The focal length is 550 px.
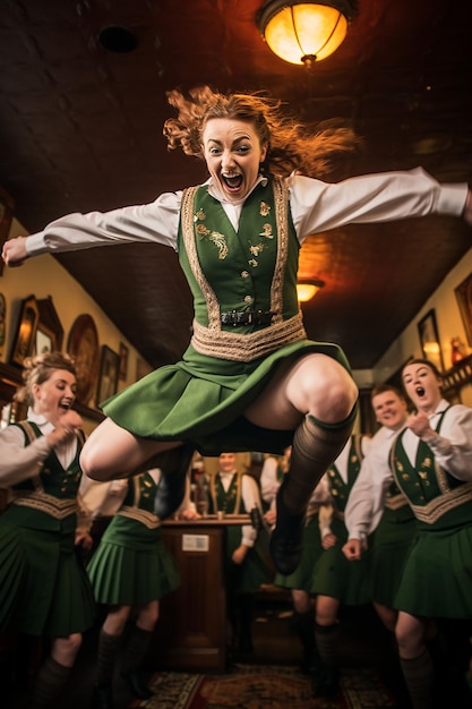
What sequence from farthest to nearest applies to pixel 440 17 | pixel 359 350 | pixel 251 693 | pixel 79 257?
pixel 359 350 > pixel 79 257 > pixel 251 693 > pixel 440 17

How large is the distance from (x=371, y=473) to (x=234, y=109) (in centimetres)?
233

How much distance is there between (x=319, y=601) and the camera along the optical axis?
3.28 meters

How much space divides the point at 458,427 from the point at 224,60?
1902mm

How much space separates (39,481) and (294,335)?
174 centimetres

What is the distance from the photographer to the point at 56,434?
2346mm

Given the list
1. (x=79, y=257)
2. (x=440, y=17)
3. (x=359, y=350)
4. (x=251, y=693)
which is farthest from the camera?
(x=359, y=350)

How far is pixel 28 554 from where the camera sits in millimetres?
2334

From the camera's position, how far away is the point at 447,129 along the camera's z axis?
9.21 feet

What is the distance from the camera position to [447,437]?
2377 millimetres

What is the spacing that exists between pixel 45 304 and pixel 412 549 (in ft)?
9.25

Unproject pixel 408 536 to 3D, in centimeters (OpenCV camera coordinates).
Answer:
(99, 104, 314)

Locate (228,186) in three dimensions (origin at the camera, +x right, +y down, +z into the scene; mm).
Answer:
(-17, -369, 1204)

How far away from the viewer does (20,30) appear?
2.22 metres

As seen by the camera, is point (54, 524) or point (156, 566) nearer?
point (54, 524)

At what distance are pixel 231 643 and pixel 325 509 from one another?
4.30 feet

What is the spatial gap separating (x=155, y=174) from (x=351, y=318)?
8.35 ft

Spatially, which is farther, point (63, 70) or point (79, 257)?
point (79, 257)

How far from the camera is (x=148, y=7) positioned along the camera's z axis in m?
2.14

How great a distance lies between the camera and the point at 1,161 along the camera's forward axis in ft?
9.91

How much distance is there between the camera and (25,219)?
3.45 metres

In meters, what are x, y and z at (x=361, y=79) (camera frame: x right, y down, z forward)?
(0.57, -1.25, 2.51)

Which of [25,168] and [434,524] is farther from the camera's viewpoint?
[25,168]
